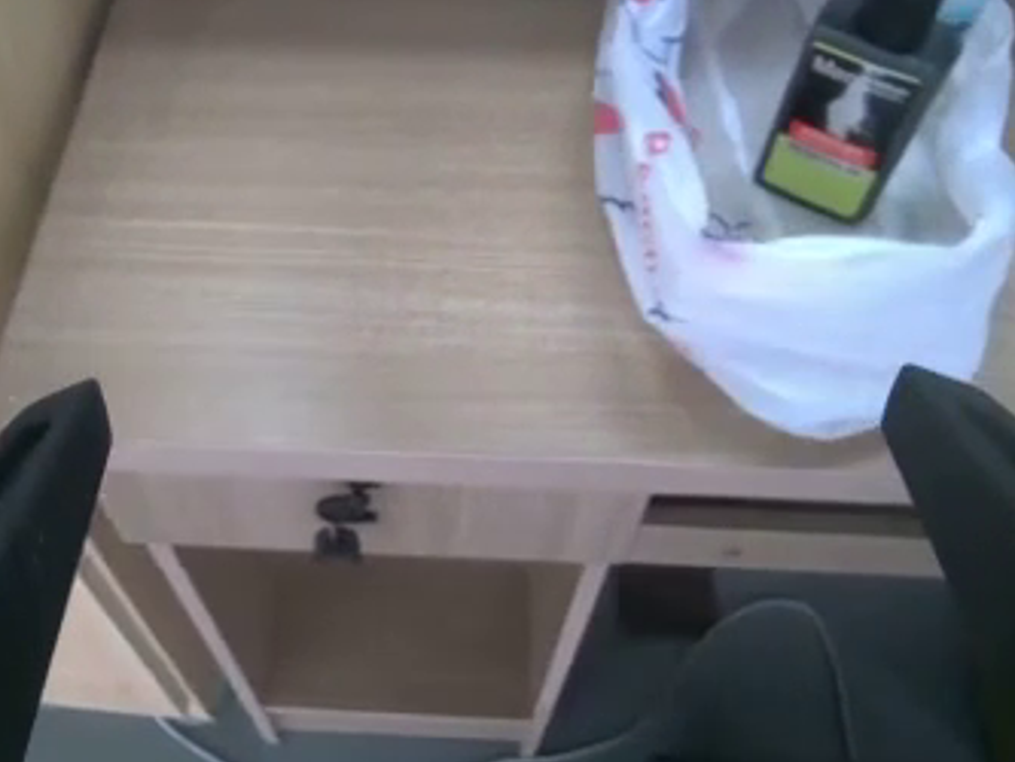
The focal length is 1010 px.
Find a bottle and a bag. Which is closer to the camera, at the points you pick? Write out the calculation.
Bottle: pixel (876, 56), depth ~ 44.1 cm
Bag: pixel (803, 300), depth ~ 39.0 cm
Comparison: 39.0 < 44.1
Answer: bag
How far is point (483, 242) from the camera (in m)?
0.512
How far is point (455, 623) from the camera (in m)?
1.035
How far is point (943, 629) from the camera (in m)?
1.147
